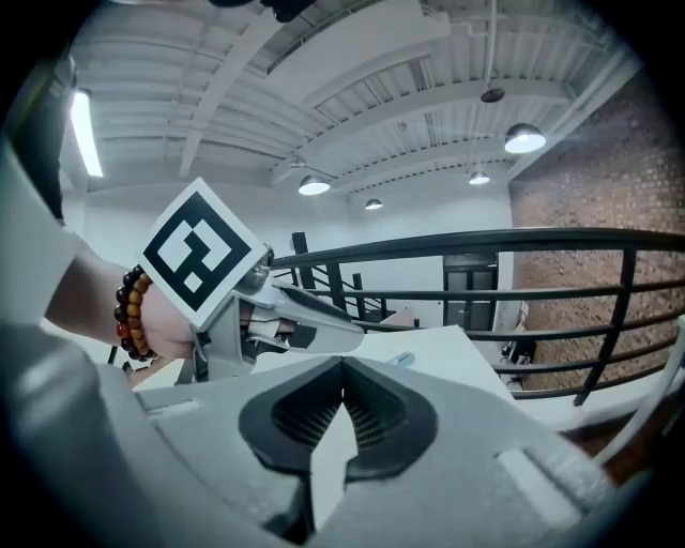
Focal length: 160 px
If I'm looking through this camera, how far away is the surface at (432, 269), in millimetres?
~5510 millimetres
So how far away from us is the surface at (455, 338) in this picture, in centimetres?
~31.2 centimetres
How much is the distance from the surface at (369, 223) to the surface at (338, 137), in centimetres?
~415.1 centimetres
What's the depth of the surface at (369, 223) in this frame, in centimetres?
~619.1 centimetres
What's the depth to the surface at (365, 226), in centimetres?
~630.5 centimetres
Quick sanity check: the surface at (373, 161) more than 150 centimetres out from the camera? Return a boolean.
true
